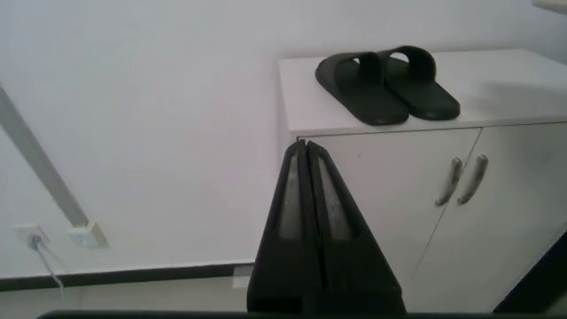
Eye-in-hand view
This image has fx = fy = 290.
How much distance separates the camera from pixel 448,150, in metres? 0.377m.
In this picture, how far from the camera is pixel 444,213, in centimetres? 45.4cm.
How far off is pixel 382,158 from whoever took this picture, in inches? 14.5in.
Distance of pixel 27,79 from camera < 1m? Yes.
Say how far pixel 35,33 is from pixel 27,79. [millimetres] 95mm.
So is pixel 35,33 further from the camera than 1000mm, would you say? No.
